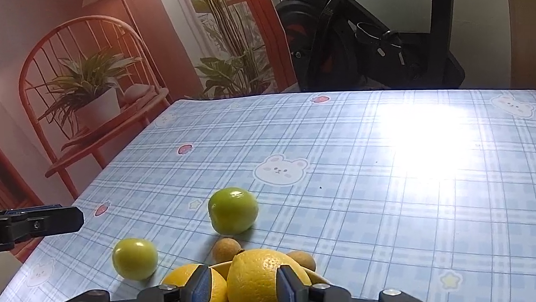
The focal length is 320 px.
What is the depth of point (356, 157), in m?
0.348
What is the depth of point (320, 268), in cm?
26.2
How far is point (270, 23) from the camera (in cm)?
109.4
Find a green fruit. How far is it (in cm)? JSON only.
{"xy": [232, 207], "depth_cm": 30.4}
